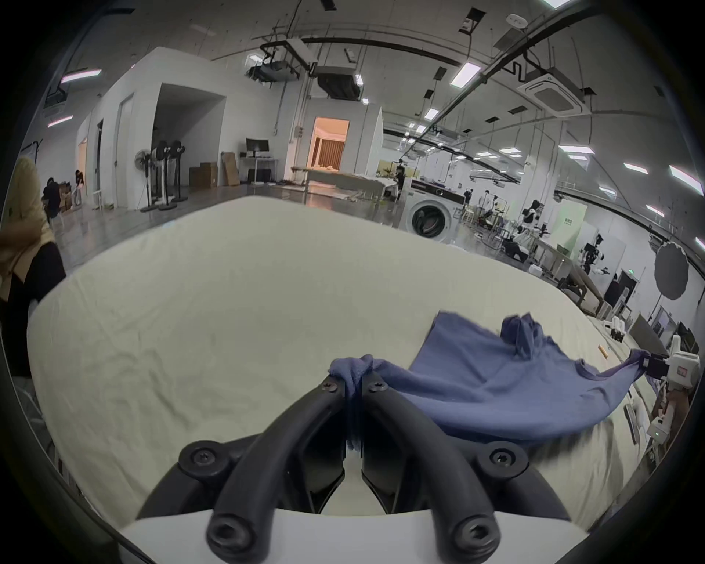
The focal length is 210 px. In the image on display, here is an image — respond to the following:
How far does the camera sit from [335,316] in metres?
0.336

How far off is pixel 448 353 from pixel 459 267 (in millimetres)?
485

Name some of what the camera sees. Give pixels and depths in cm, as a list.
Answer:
- shirt [496,384]: 18.8 cm

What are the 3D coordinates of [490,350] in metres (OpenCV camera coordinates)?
(0.250, 0.123, 0.313)

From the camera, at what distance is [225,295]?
1.016 feet

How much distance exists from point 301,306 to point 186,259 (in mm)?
298

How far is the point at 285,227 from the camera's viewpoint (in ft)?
2.115

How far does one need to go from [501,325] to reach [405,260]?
33.4 cm

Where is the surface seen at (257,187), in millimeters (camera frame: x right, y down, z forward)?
(-2407, -2411, 4535)

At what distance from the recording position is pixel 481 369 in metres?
0.273

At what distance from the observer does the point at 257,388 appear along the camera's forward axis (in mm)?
199

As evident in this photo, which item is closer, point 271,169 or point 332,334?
point 332,334

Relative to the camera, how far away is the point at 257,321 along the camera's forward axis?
284mm

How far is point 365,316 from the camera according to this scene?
35.4cm

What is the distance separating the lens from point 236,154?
162.57 inches

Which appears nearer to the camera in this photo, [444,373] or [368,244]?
[444,373]

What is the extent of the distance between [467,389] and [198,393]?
293 millimetres

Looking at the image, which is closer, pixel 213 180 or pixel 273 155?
pixel 213 180
